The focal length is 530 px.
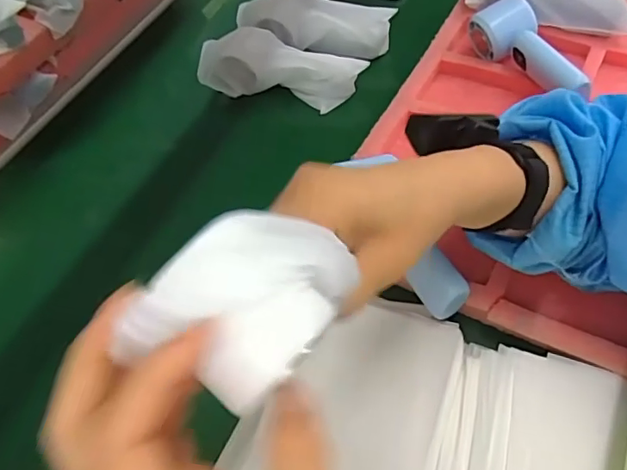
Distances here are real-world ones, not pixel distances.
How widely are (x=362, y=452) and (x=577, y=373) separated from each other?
166 millimetres

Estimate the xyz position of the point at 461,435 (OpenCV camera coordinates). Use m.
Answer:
(0.105, 0.141, 0.377)

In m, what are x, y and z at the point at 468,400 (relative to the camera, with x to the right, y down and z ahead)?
(0.114, 0.120, 0.386)

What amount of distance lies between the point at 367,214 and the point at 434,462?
0.695 feet

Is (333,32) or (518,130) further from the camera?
(333,32)

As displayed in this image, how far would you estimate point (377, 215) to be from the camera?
254 mm

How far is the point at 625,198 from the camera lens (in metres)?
0.31

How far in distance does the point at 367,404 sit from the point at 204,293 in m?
0.24

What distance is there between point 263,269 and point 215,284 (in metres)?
0.02

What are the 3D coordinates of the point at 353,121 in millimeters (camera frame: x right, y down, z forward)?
(51, -141, 645)

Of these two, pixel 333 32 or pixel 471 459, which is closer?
pixel 471 459

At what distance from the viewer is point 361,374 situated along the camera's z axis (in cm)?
40.1

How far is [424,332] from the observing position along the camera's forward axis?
41.2 centimetres

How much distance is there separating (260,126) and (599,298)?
413mm

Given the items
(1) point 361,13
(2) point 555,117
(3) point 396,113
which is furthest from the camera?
(1) point 361,13

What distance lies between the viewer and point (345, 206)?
25.0cm

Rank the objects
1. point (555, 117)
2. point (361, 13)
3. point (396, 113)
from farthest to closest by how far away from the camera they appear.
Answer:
point (361, 13)
point (396, 113)
point (555, 117)

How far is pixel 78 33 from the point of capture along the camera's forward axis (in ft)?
2.33

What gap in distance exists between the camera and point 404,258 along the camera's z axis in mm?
270

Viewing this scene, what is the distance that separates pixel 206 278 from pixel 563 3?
0.53 m

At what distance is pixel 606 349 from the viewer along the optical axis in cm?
37.8

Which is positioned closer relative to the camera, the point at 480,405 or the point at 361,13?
the point at 480,405

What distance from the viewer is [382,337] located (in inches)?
16.24
